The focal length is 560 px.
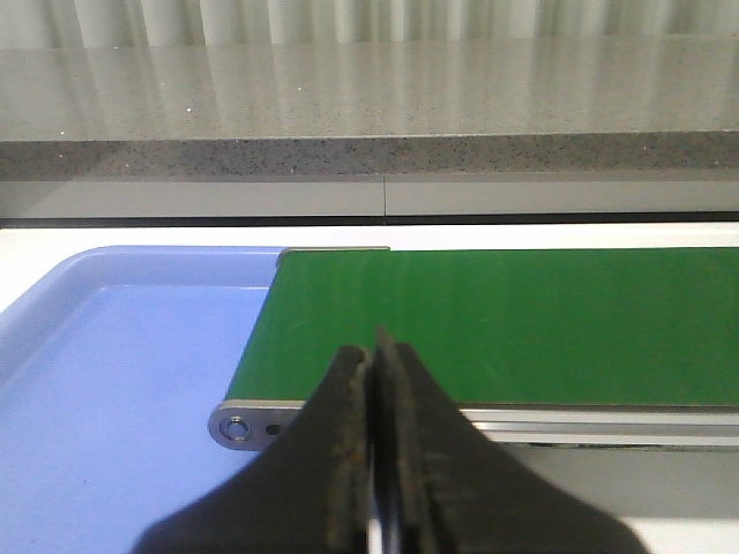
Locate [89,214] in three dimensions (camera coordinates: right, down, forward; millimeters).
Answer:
(-301, -40, 611)

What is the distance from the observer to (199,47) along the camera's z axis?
3.500 ft

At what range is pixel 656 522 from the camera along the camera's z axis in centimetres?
28.3

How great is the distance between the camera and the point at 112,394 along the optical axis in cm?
37.2

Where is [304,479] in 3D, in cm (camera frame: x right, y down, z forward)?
(-0.8, 2.8, 6.9)

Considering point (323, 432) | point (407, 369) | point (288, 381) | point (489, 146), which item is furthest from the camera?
point (489, 146)

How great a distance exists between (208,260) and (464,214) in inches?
10.37

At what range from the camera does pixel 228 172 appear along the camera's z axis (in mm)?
574

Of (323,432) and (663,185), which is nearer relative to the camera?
(323,432)

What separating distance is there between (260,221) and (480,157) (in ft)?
0.782

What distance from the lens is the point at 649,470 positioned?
0.966ft

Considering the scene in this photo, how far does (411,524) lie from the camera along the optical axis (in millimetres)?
71

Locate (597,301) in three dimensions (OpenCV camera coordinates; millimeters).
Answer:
(131, 29, 327)

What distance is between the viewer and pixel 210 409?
14.07 inches

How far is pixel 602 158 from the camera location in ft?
1.769

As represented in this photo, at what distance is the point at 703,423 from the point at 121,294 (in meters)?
0.425

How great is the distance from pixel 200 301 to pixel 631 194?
0.422 m

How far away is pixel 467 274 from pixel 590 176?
0.263 meters

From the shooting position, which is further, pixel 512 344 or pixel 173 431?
pixel 173 431

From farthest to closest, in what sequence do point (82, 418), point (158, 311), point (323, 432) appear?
point (158, 311), point (82, 418), point (323, 432)

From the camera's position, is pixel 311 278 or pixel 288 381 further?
pixel 311 278

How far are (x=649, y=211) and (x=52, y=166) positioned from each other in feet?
1.991

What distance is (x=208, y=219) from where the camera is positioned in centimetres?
60.7
